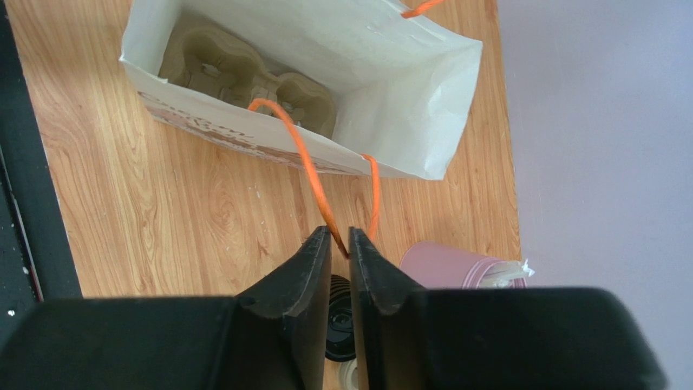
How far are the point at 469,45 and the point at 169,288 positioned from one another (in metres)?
0.414

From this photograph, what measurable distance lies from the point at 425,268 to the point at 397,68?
0.312 metres

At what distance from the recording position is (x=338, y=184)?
0.513m

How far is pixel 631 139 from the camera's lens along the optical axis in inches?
19.41

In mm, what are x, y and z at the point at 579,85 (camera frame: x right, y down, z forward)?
(370, -169, 540)

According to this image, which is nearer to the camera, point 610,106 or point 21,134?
point 21,134

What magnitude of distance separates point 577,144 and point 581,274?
0.731 ft

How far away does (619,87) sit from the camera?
495mm

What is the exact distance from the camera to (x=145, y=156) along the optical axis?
0.403m

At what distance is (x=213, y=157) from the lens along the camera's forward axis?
17.18 inches

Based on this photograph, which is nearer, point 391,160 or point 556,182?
point 391,160

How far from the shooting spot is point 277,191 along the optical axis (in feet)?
1.554

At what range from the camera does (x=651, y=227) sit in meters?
0.492

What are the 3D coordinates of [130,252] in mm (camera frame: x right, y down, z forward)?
(-245, 68, 401)

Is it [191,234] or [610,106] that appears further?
[610,106]

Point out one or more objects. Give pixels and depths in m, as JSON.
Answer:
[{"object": "pulp cup carrier", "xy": [244, 69], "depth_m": 0.342}, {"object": "bag", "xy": [390, 57], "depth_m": 0.310}]

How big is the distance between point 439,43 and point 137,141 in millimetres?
342

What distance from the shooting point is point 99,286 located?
0.389 meters
